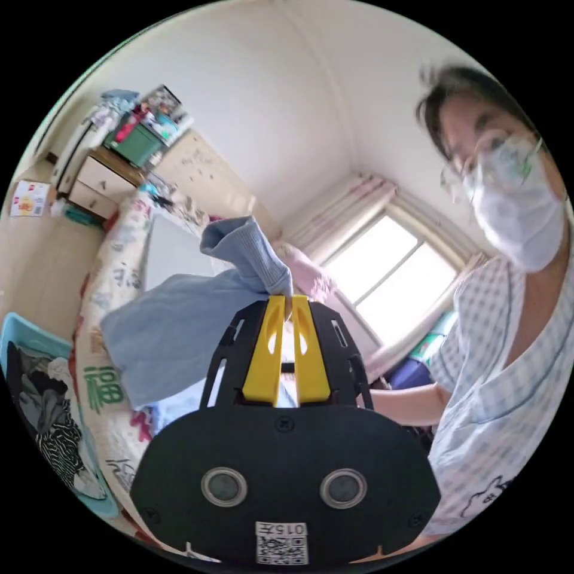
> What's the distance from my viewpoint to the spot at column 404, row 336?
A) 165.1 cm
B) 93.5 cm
A) 165.1 cm
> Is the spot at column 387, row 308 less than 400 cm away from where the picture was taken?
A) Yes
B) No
A) Yes
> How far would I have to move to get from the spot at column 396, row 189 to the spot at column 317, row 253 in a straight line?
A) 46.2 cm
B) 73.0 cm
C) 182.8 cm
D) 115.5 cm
C) 182.8 cm
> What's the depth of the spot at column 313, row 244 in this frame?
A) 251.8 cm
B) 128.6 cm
A) 251.8 cm
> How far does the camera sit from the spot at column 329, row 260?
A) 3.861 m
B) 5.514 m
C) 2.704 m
C) 2.704 m
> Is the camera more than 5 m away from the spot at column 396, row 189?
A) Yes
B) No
B) No
